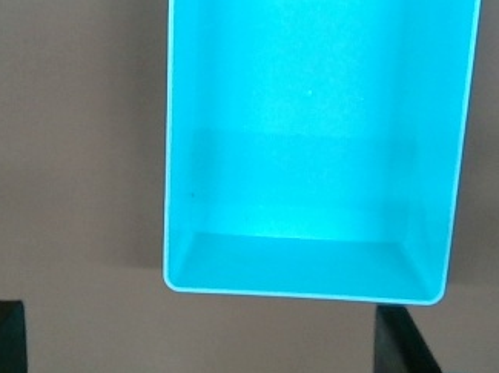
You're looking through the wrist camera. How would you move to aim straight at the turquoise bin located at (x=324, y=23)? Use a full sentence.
In the wrist camera view, aligning the jaws with the turquoise bin takes a move of 8.9 cm right and 8.4 cm up.

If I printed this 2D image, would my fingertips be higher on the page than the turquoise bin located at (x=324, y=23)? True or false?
False.

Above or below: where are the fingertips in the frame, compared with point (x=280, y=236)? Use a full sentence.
In the frame, the fingertips are below point (x=280, y=236).

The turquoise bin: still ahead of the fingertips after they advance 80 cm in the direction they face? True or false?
false

